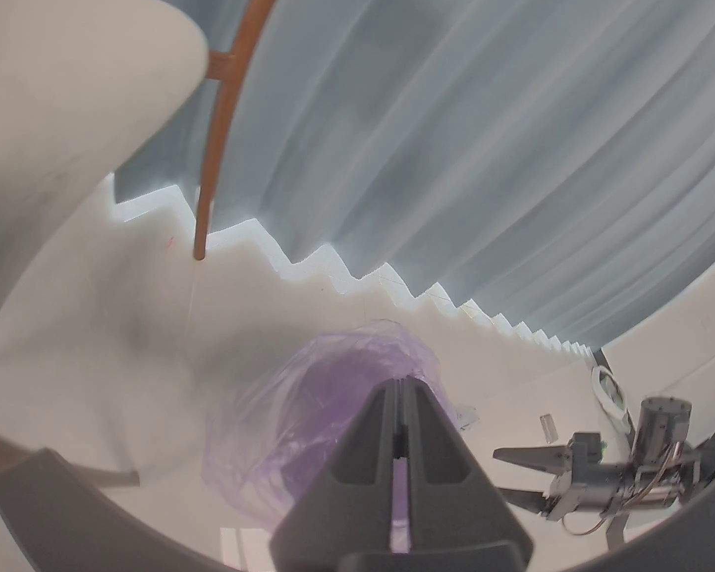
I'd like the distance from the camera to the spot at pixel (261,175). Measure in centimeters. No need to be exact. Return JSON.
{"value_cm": 50}
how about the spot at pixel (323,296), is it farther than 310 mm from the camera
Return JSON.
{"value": true}
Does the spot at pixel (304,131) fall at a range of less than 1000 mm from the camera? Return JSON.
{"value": true}
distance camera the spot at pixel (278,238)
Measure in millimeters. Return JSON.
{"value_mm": 589}
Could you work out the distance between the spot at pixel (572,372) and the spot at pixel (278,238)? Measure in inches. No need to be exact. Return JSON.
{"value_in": 68}
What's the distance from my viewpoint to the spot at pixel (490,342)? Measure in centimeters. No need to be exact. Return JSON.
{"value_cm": 92}
